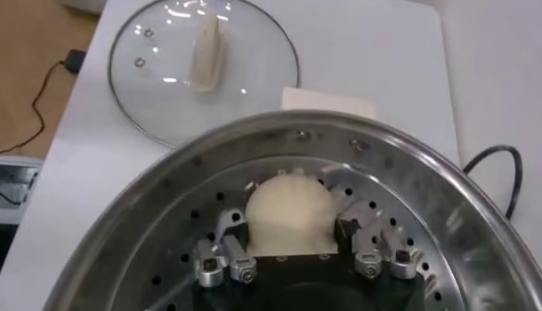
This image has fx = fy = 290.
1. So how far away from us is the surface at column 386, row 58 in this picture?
51.1 centimetres
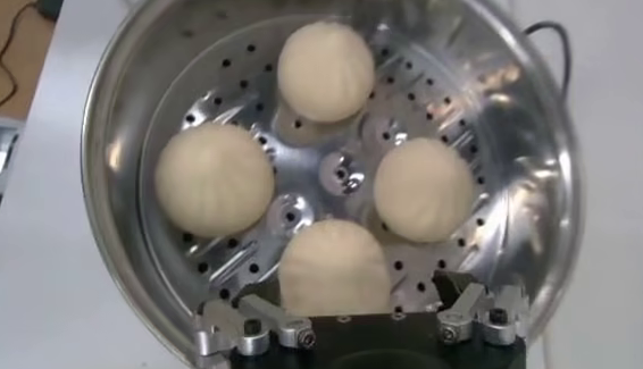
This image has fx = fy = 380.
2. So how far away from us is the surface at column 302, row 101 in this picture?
26.0 centimetres
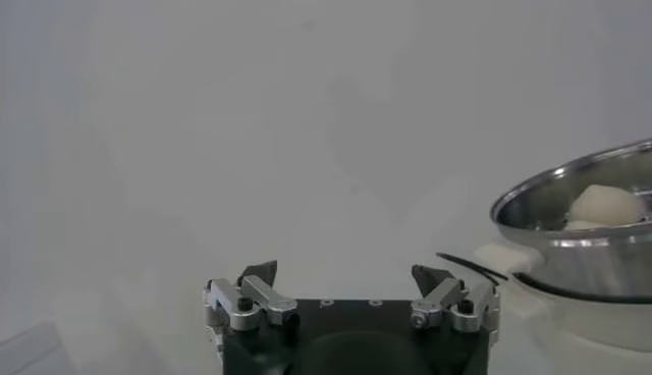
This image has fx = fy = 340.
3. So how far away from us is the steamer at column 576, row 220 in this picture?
45.4 centimetres
